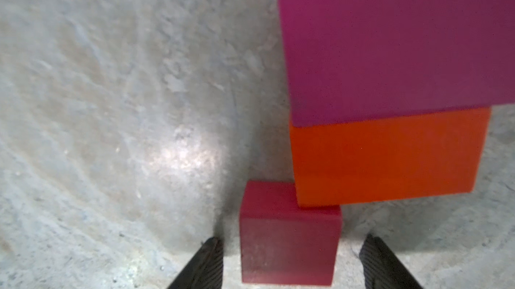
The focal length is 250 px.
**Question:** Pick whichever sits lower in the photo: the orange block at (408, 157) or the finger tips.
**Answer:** the finger tips

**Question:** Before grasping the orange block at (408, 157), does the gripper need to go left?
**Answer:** no

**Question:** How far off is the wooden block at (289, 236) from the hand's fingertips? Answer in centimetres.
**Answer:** 2.9cm

